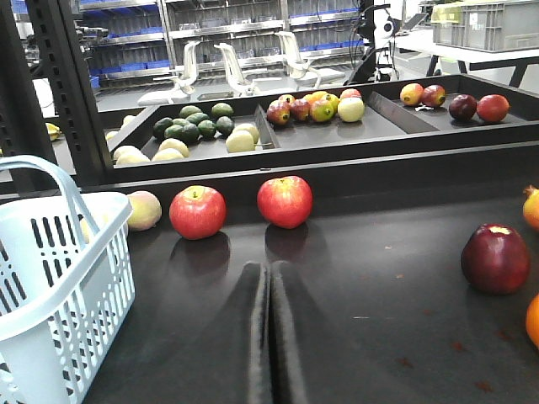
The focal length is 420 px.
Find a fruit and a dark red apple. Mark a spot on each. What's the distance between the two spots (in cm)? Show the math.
Fruit: at (494, 258), depth ≈ 49.3 cm
Dark red apple: at (463, 107), depth ≈ 119.5 cm
Gap in the image plane ≈ 43.2 cm
Depth gap = 119.5 − 49.3 = 70.2 cm
Straight-line distance = √(gap in the image plane² + depth gap²) = √(43.2² + 70.2²) = 82.4 cm
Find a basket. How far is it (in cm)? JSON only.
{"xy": [68, 289], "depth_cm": 37.8}
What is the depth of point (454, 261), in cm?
59.8
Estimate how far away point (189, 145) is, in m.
1.297
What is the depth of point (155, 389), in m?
0.061
